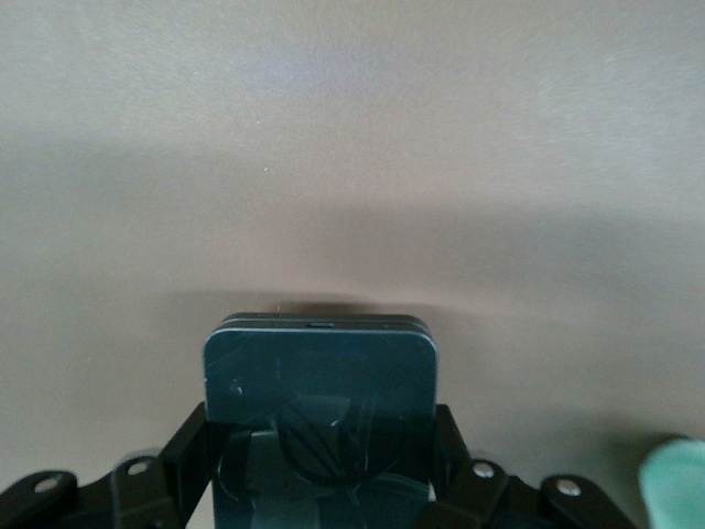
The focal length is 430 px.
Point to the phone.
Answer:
(320, 430)

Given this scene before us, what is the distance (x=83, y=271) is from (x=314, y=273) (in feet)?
0.299

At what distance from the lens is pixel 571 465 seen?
0.189m

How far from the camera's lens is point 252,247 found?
164 mm

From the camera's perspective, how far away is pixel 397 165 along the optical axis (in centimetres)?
15.6

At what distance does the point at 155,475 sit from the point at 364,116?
0.128m

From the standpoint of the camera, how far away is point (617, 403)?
0.181m

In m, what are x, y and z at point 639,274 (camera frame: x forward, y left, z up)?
(0.166, -0.112, -0.003)

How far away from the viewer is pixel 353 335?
128 mm

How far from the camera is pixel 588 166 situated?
15.6cm

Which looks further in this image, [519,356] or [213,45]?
[519,356]

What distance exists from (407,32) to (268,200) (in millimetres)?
76

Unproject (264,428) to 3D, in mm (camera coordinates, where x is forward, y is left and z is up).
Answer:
(136, 29, -52)

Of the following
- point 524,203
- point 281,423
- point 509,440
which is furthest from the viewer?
point 509,440

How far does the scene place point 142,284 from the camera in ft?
0.550

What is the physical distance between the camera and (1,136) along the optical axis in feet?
0.503

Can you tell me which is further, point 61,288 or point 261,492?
point 61,288

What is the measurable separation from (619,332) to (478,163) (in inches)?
3.61
